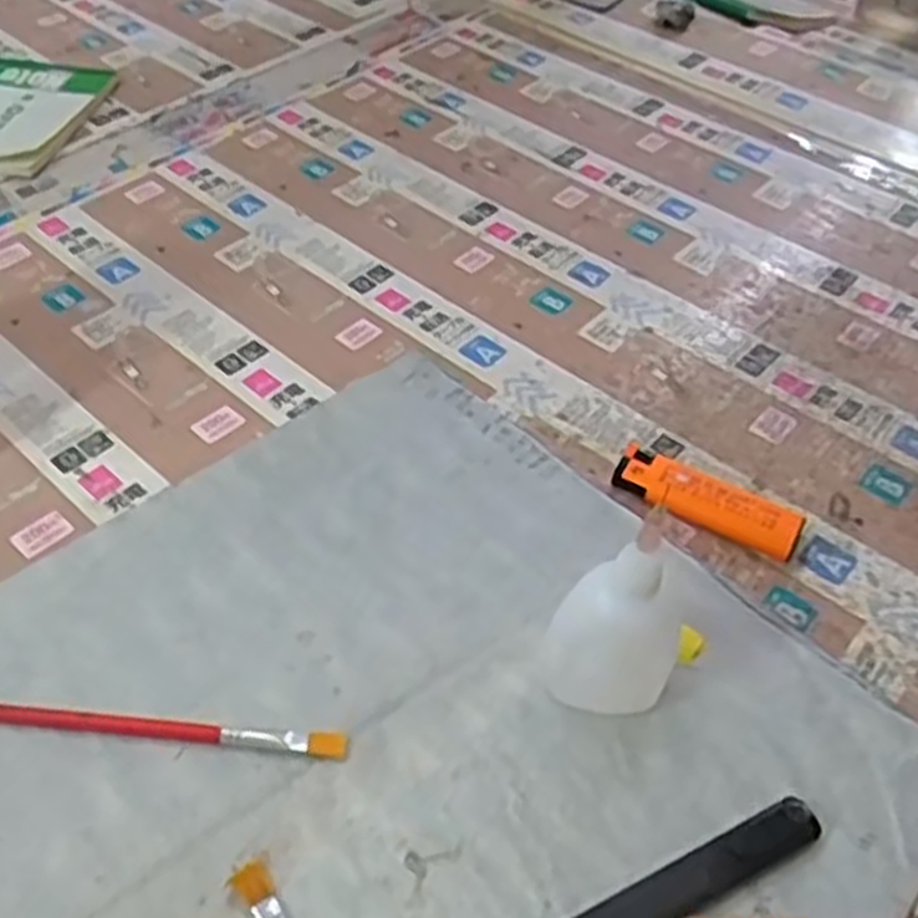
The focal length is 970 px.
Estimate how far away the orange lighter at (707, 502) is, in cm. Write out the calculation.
Edge pixels: (617, 464), (798, 542)
Actual size ≈ 8.8 cm
Apparent size = sqrt((798 - 617)^2 + (542 - 464)^2) = 197 px
Depth = focal length * actual size / apparent size = 970 * 8.8 / 197 = 43.3 cm
